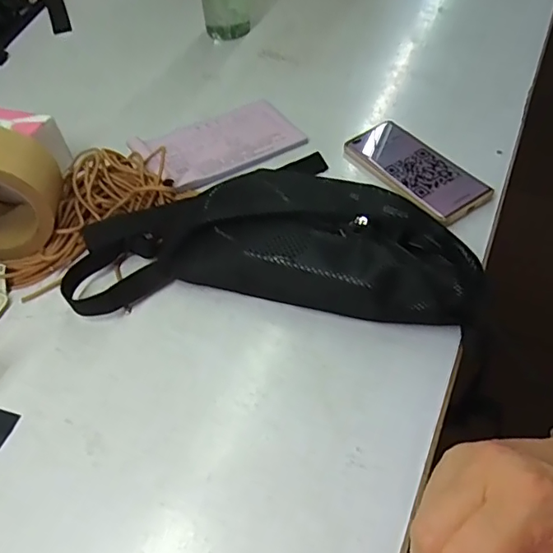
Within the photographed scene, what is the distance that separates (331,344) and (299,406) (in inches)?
2.51

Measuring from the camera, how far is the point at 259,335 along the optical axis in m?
0.45

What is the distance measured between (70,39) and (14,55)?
0.10m

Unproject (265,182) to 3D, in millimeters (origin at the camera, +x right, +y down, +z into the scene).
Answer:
(-11, -93, 501)

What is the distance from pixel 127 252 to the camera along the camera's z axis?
0.51m

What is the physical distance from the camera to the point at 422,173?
559mm

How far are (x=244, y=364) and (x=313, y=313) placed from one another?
0.08m

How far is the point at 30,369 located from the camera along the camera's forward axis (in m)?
0.44

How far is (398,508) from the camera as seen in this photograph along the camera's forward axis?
358 millimetres

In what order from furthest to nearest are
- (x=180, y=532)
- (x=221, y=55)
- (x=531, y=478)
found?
1. (x=221, y=55)
2. (x=180, y=532)
3. (x=531, y=478)

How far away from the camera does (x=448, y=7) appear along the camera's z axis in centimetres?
82.7

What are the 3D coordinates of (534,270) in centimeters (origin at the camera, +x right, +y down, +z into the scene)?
(71.7, -1.7, 140.4)

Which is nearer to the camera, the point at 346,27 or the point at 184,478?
the point at 184,478

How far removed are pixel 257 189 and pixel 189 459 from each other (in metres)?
0.25

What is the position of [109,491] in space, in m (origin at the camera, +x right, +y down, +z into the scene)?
(-0.123, 0.158, 0.372)

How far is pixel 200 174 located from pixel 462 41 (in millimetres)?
523

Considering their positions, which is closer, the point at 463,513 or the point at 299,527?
the point at 463,513

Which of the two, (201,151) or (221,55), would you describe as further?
(221,55)

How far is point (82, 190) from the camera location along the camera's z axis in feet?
1.76

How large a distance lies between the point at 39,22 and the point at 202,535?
2.794ft

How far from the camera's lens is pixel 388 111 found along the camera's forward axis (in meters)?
0.65

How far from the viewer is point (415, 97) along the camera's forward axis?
0.72m

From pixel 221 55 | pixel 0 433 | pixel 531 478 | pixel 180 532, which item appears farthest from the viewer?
pixel 221 55
